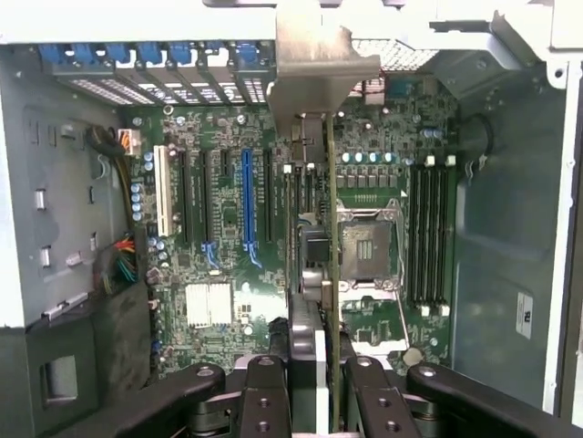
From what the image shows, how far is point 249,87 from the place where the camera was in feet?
0.91

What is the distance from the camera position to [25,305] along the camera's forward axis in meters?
0.22

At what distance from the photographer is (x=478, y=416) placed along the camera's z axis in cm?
8.4

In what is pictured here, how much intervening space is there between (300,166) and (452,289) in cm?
20.1

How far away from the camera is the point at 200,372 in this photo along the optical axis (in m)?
0.10

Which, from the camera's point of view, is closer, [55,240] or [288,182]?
[55,240]

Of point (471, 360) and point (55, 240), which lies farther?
point (471, 360)

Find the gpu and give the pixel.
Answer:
(316,88)

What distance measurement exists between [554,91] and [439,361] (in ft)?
0.91

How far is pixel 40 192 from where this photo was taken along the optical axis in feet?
0.77

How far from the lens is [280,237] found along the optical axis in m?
0.36

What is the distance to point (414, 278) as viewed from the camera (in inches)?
14.31

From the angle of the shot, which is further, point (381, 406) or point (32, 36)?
point (32, 36)

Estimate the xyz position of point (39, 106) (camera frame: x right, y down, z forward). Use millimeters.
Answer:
(-166, -77, 234)

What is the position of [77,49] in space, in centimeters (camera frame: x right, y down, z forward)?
(-13.1, -10.7, 21.9)

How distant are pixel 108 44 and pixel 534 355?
0.34 metres

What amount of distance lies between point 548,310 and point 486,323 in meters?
0.09

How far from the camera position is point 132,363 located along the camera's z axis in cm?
30.5
